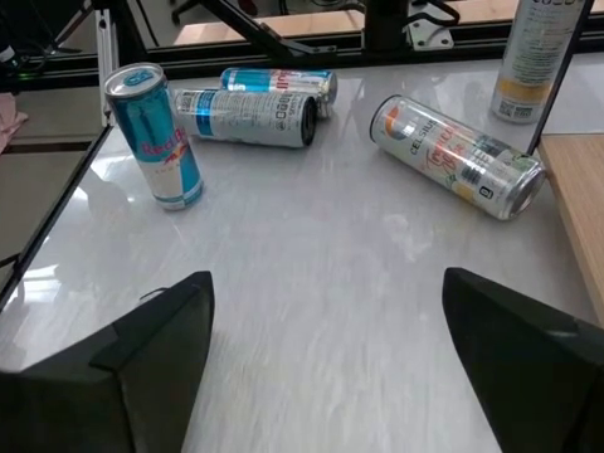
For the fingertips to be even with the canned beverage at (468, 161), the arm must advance 245 mm.
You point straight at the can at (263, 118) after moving 38 mm left and 8 mm up.
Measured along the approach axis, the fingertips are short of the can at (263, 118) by 343 mm.
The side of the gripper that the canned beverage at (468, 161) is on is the right.
